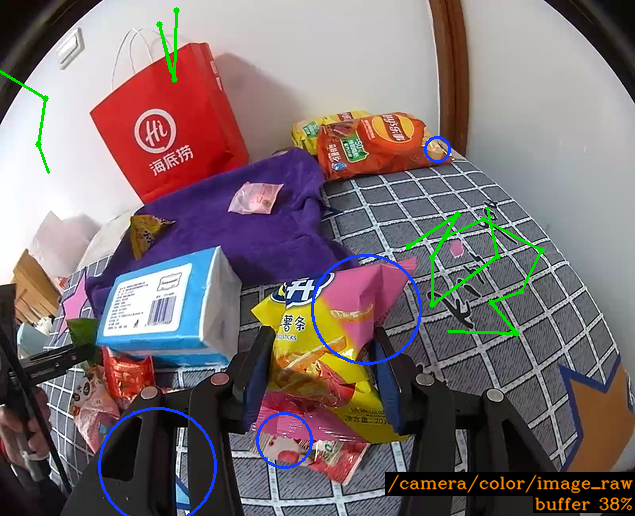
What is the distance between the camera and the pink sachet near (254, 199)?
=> 30.5 cm
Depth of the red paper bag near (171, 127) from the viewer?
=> 28.8 cm
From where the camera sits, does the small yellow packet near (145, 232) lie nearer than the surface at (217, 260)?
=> No
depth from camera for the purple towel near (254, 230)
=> 28.8 cm
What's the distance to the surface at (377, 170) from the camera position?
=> 31.1 cm
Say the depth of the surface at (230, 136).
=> 35.8 cm
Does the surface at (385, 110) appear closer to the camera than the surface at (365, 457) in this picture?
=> No
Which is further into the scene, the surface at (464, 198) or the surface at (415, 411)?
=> The surface at (464, 198)
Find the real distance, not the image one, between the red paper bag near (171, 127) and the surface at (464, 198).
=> 44.7 cm
